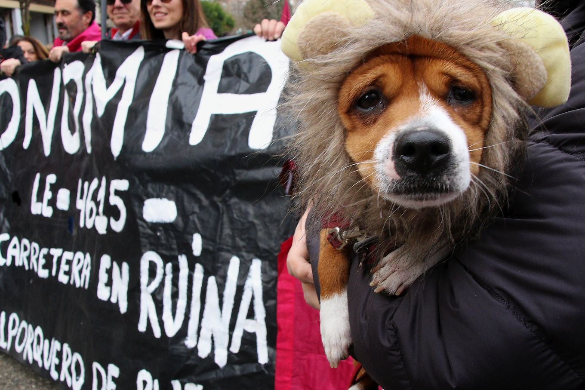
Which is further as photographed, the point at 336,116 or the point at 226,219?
the point at 226,219

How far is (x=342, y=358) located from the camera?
4.07ft

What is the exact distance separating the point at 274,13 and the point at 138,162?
1.02 meters

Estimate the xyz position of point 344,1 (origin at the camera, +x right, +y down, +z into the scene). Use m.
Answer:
(0.10, -0.37, 0.99)

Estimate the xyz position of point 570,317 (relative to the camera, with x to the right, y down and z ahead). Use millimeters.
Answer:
(401, 177, 721)

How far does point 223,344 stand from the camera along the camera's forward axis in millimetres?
2406

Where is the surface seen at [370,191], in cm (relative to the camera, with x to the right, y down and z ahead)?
(16, -1, 107)

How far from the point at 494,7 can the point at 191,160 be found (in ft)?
5.75

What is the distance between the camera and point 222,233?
2.45 m

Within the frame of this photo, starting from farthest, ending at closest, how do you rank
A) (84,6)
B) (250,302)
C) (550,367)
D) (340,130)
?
1. (84,6)
2. (250,302)
3. (340,130)
4. (550,367)

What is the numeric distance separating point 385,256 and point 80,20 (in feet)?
15.8

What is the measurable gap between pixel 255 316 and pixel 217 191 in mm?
615

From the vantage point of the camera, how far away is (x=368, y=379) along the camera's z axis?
59.8 inches

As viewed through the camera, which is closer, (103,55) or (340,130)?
(340,130)

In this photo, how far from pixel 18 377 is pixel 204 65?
2358 mm

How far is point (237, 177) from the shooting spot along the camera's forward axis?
2410 millimetres

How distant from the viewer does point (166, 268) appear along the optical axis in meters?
2.59

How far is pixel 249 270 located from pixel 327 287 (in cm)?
116

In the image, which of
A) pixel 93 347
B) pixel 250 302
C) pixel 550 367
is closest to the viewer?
pixel 550 367

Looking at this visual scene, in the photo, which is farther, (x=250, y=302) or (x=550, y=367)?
(x=250, y=302)

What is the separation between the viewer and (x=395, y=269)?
3.31ft

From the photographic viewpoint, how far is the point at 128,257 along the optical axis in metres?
2.72

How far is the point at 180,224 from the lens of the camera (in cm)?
255
